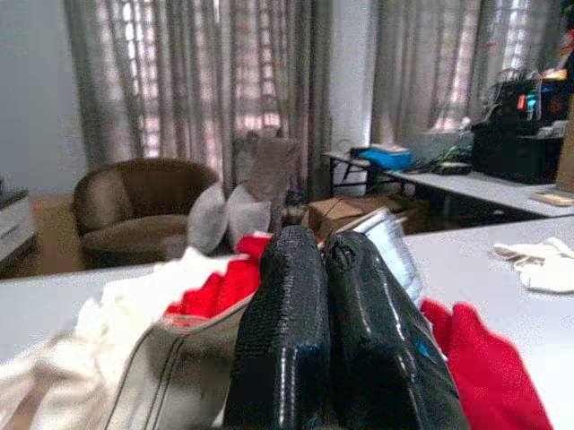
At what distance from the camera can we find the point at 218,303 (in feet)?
1.59

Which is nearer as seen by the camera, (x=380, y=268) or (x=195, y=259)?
(x=380, y=268)

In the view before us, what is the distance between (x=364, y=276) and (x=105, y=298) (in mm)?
591

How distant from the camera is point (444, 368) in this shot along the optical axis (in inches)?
2.42

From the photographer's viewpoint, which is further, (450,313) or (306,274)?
(450,313)

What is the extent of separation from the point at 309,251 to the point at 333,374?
25 mm

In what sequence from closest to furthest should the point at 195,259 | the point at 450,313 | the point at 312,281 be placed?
the point at 312,281 → the point at 450,313 → the point at 195,259

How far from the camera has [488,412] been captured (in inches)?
11.76

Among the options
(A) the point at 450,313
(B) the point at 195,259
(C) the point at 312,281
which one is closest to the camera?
(C) the point at 312,281

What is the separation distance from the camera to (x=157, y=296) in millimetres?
540

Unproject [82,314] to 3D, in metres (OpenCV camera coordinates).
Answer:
(-0.283, 0.135, 0.491)

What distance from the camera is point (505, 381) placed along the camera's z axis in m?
0.34

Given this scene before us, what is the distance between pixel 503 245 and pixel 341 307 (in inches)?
32.59

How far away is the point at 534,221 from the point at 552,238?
18.0cm

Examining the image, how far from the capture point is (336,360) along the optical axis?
6.3 cm

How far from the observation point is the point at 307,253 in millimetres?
78

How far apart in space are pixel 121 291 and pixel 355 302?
1.913 feet

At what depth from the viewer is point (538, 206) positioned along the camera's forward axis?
1127 millimetres

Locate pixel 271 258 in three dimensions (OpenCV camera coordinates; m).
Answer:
(-0.004, 0.009, 0.078)

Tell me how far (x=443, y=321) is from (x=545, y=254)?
457 mm

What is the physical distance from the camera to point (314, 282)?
69 mm

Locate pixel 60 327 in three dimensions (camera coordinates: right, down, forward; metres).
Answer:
(-0.324, 0.157, 0.506)

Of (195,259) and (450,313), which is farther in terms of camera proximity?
(195,259)
